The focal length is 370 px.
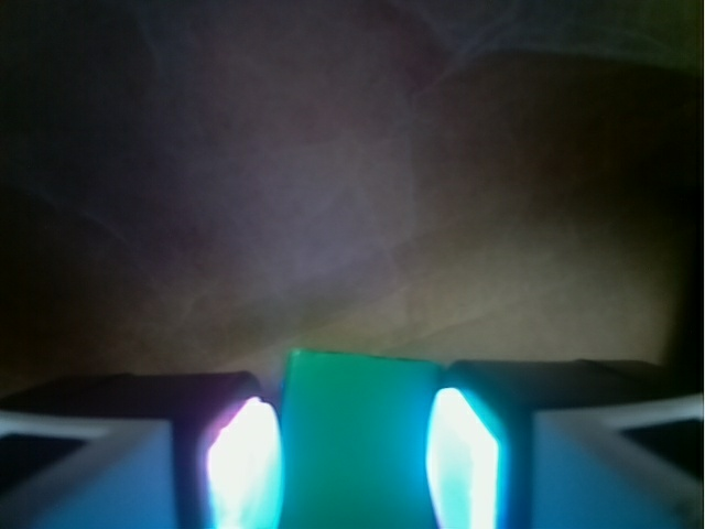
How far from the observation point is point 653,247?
0.081 m

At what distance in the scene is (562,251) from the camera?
80 mm

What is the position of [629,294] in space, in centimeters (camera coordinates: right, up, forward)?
(6.9, -0.6, 8.1)

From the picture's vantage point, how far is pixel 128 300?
0.252 feet

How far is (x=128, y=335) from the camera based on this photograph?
0.077 m

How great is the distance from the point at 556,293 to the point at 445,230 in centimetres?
3.0

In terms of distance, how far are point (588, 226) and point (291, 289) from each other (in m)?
0.069

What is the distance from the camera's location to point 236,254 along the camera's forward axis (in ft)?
0.252

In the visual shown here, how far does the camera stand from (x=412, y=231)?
7.8 centimetres

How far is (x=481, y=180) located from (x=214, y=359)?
0.070 metres

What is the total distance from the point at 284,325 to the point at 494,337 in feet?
0.154

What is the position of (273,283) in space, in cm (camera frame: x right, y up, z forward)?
(-1.3, -0.3, 7.8)

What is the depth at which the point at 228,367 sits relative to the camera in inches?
3.08

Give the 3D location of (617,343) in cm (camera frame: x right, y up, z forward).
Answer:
(6.6, -1.7, 8.1)

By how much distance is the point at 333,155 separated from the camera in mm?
76

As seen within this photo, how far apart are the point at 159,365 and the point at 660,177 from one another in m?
0.124

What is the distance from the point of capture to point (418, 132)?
7.6 cm

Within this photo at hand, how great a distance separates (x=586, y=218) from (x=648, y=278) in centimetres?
2.2
